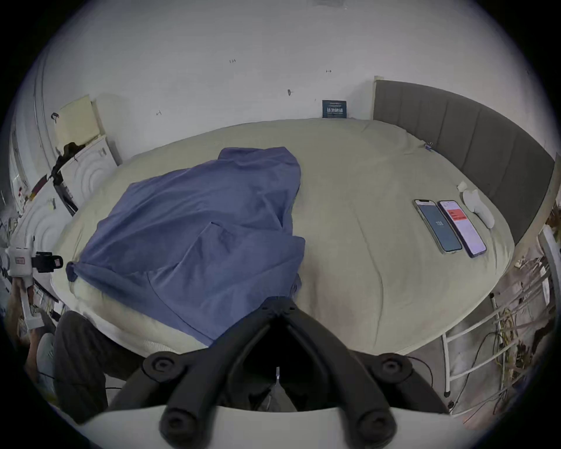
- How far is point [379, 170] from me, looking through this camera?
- 14.6 in
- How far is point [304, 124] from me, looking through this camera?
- 30.8 in
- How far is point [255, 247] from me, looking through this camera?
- 8.7 in
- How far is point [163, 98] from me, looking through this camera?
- 30.6 in
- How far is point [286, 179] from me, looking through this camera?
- 13.7 in
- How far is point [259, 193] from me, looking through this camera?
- 12.7 in
